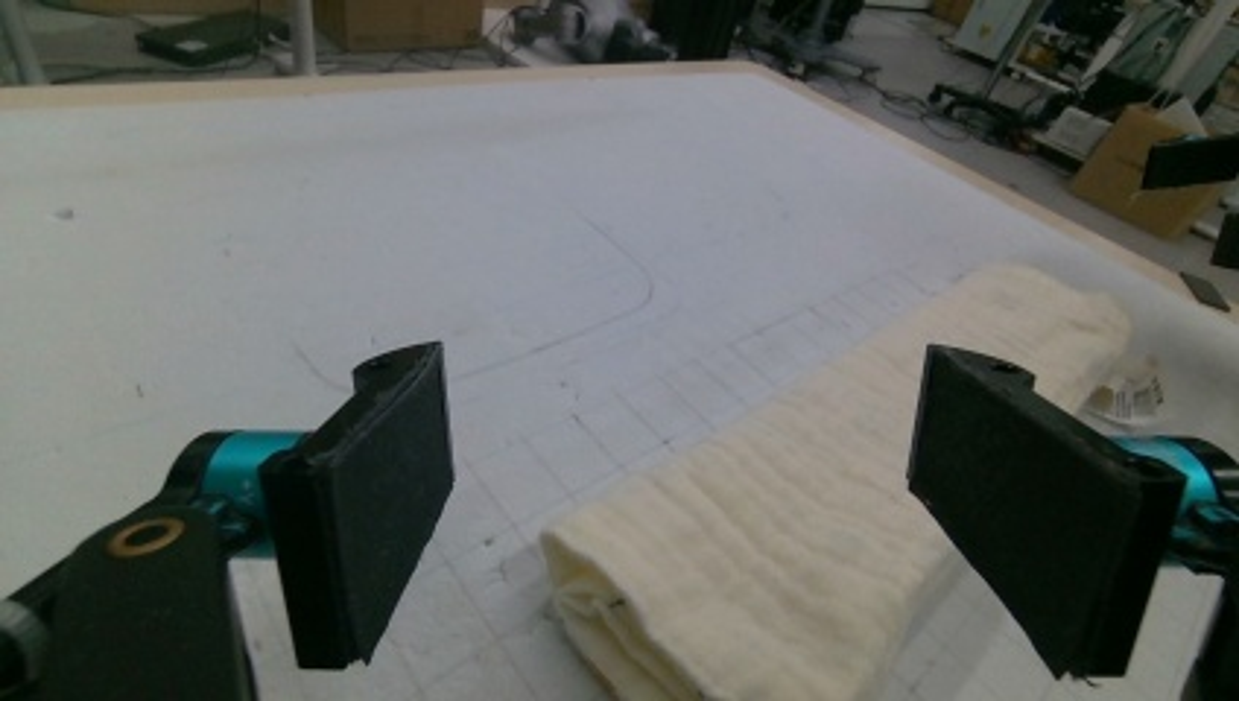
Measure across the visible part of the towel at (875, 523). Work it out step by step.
Real size ≈ 7.2 cm
Endpoints: (793, 387), (922, 602)
Apparent size = √((922 - 793)² + (602 - 387)²) = 251 px
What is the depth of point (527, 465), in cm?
19.1
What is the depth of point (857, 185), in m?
0.422
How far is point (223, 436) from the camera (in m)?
0.078
